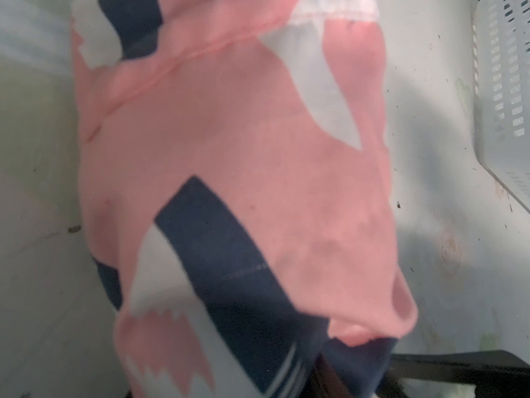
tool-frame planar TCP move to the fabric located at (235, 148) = 0.0 inches to the left, 2.5 inches up
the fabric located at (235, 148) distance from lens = 2.4 inches
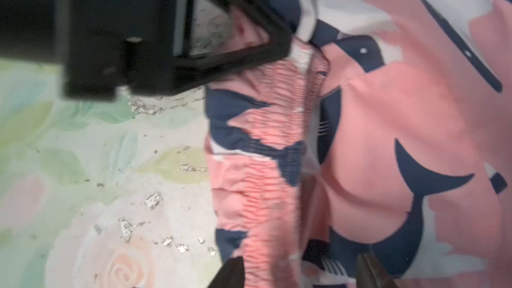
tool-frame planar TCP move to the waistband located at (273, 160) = 0.4 inches to the left, 0.6 inches up
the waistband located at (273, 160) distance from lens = 4.9 inches
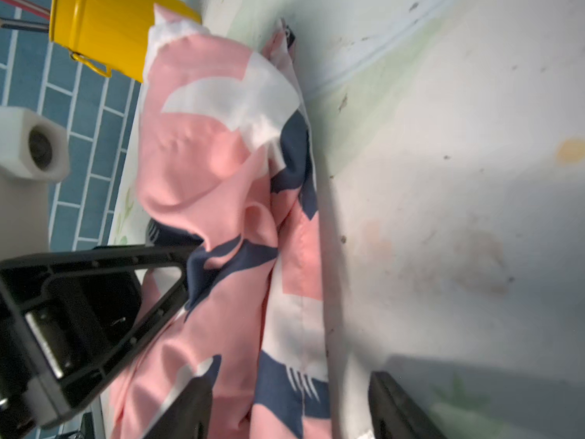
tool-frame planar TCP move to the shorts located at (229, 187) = 0.9 inches to the left, 2.2 inches up
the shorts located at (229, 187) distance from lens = 4.2 inches
